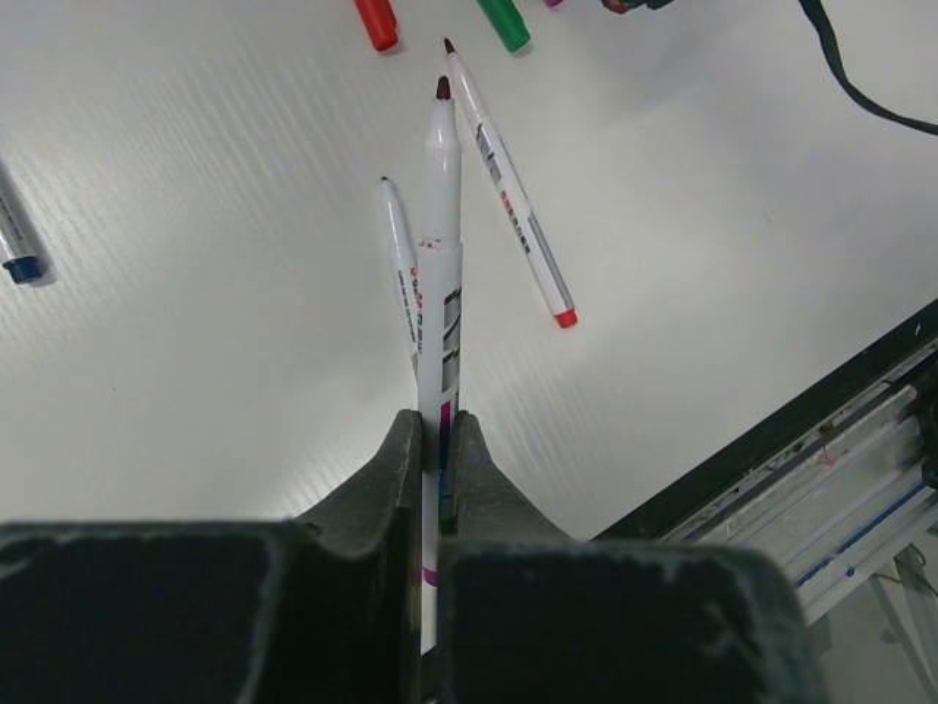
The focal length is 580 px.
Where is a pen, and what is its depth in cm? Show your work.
Position in the image: (529, 233)
Edge pixels: (444, 40), (570, 326)
Size in the image = √((570 − 444)² + (326 − 40)²) = 313 px
Real size ≈ 13.5 cm
Depth = focal length × real size ÷ size in the image = 580 × 13.5 ÷ 313 = 25.0 cm
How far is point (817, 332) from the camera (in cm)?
31.7
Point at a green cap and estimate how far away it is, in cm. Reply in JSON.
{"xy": [503, 22], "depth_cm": 24.5}
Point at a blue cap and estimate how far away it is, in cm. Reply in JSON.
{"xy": [24, 270], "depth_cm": 20.2}
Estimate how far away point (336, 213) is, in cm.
23.7
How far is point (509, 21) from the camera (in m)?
0.244
